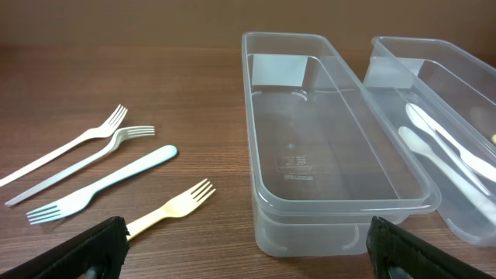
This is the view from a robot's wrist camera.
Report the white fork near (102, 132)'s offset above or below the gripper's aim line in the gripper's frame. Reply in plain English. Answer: The TCP, moving up or down in the tool frame to center on the white fork near (102, 132), needs to go 2.6 in down.
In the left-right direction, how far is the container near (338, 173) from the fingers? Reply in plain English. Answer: Measured left/right from the fingertips, the container near (338, 173) sits 4.4 in to the right.
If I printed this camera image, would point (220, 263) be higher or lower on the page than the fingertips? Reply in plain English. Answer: Point (220, 263) is lower in the camera image.
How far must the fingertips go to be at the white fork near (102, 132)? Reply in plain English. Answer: Distance from the fingertips to the white fork near (102, 132): 12.4 in.
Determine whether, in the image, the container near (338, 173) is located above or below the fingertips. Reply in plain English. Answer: The container near (338, 173) appears above the fingertips in the image.
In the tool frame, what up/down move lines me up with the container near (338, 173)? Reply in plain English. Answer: The up/down move of the end effector in its own frame that lines it up with the container near (338, 173) is 4.1 in down.
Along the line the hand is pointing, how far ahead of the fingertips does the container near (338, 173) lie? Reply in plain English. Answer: The axial distance from the jaws to the container near (338, 173) is 7.6 in.
